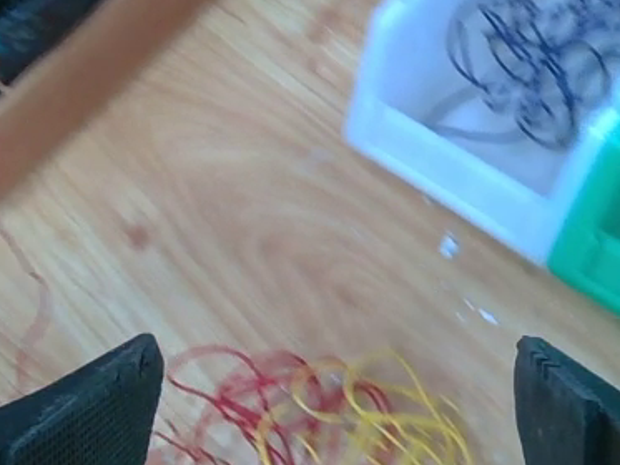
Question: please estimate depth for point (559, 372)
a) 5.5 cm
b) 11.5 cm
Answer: b) 11.5 cm

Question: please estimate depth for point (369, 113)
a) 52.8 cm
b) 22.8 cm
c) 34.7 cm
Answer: c) 34.7 cm

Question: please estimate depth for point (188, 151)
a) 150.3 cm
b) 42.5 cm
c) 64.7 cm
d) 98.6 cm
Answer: b) 42.5 cm

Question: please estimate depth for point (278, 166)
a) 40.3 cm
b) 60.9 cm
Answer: a) 40.3 cm

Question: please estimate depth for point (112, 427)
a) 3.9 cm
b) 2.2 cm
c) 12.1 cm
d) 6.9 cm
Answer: c) 12.1 cm

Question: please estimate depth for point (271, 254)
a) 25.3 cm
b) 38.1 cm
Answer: b) 38.1 cm

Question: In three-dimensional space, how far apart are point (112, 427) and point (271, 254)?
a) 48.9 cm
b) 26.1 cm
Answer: b) 26.1 cm

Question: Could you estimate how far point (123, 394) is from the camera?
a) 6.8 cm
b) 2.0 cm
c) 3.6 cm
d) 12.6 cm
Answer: d) 12.6 cm

